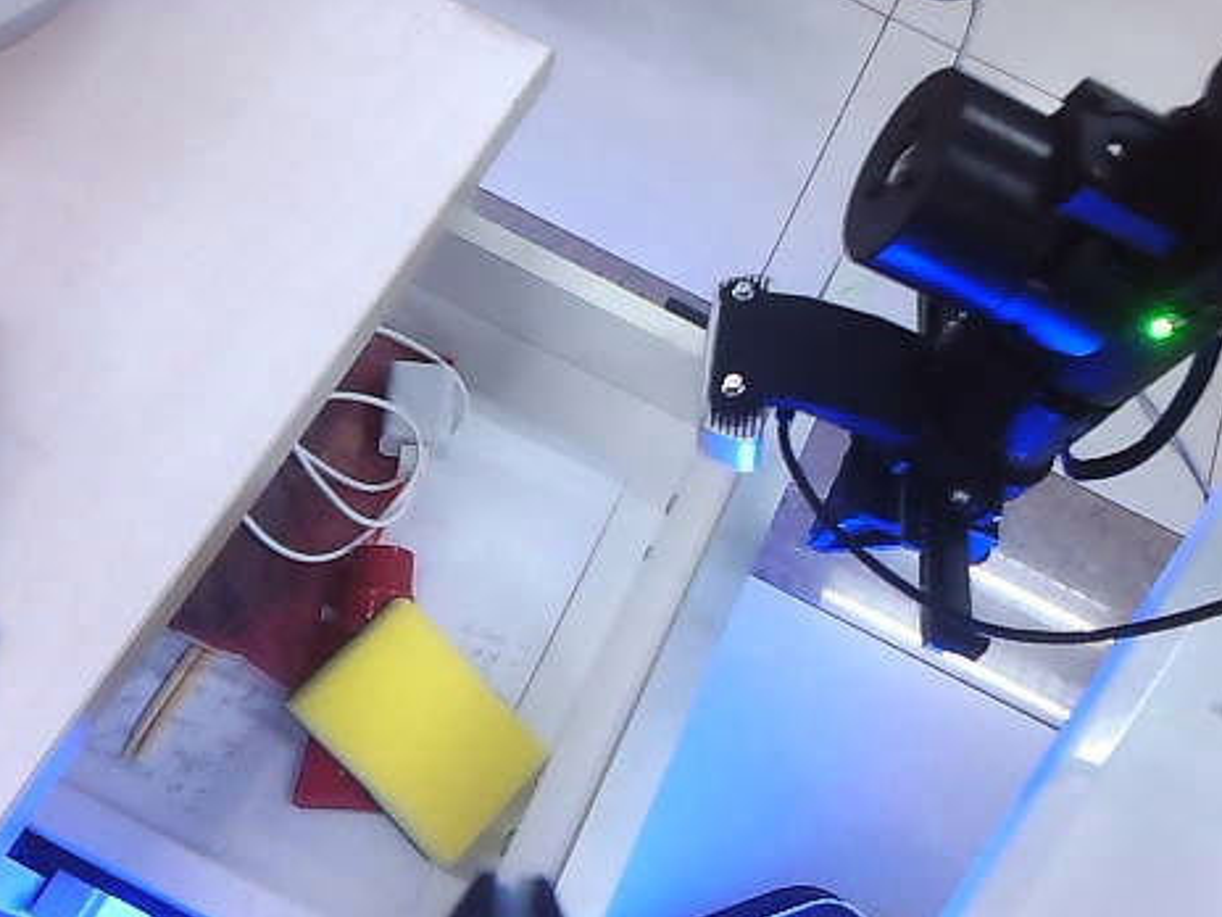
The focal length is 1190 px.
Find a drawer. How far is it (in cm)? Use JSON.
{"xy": [580, 504], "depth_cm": 65.6}
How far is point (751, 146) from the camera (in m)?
1.628
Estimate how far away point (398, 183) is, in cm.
52.9
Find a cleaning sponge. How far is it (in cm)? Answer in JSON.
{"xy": [404, 710], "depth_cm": 53.8}
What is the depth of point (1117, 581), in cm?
139.2
